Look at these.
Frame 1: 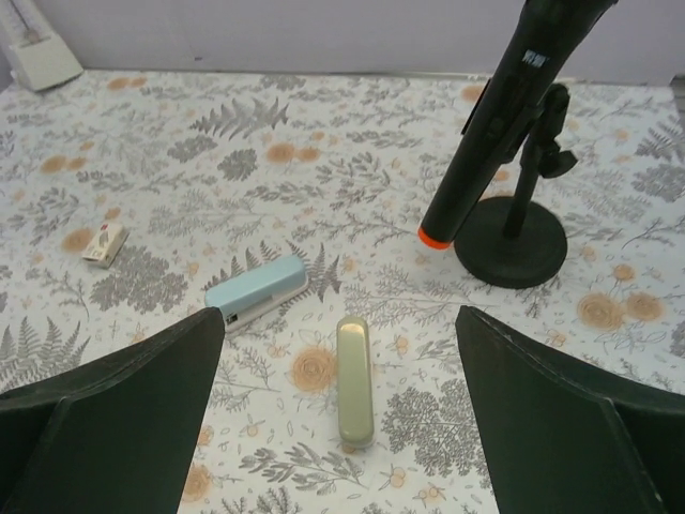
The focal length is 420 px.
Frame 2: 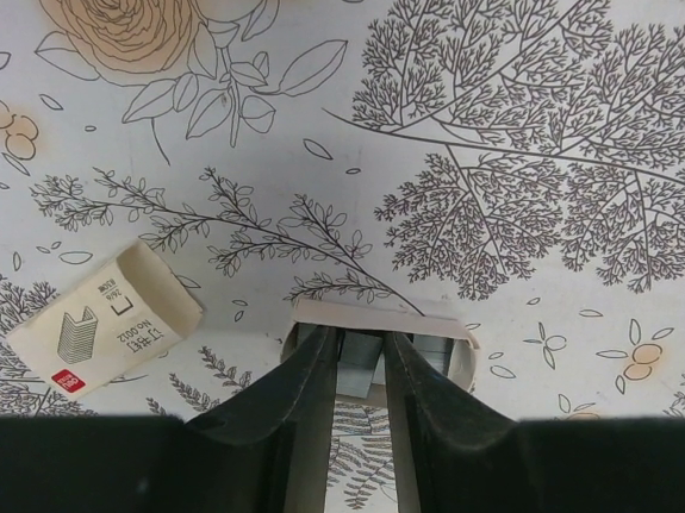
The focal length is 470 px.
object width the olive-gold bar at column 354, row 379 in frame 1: 0.029 metres
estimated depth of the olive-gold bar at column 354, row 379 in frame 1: 0.351 metres
